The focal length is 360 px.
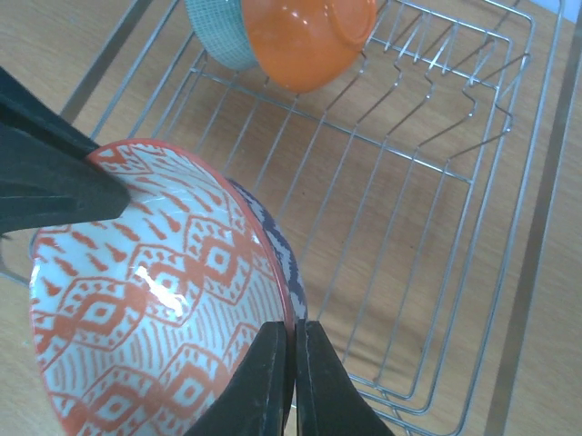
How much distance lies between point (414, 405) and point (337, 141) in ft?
0.798

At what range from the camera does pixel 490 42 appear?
393mm

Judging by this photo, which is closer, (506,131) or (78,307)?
(78,307)

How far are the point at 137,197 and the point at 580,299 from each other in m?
0.385

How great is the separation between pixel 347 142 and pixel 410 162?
65 mm

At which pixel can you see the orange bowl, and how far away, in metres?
(305, 37), 0.250 metres

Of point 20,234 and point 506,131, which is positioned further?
point 506,131

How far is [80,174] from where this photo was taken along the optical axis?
11.5cm

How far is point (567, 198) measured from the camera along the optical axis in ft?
1.148

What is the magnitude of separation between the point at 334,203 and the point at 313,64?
0.404 feet

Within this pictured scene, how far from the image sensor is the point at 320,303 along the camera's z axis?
309 mm

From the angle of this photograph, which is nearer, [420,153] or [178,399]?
[178,399]

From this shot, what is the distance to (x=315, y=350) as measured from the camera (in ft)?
0.254

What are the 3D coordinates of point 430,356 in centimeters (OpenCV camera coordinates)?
(12.2, 12.1, 30.4)

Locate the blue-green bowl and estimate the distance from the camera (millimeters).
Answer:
[219,31], 250 millimeters

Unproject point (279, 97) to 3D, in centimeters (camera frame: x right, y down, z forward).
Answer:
(-0.9, -11.8, 35.7)

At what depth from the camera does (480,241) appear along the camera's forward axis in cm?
33.3

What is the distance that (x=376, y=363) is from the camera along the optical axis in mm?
300

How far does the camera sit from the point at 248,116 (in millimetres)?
348
